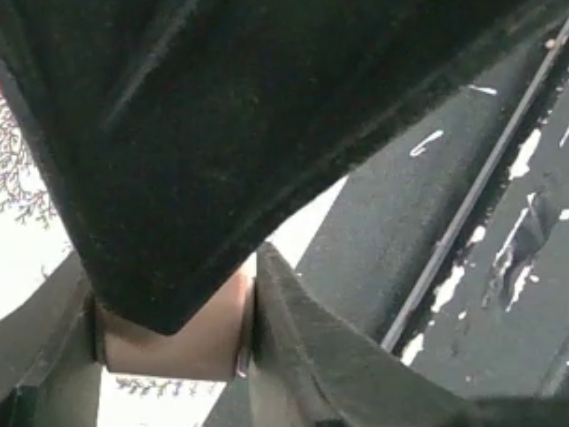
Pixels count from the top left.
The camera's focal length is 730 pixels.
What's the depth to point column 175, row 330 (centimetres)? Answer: 10.9 cm
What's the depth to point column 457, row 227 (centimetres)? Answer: 23.8 cm
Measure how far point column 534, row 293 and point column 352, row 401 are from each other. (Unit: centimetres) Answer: 17.0 cm
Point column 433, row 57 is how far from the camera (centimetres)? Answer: 6.5 cm
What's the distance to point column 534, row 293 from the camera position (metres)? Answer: 0.229 m
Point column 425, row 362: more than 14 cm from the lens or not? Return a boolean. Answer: true
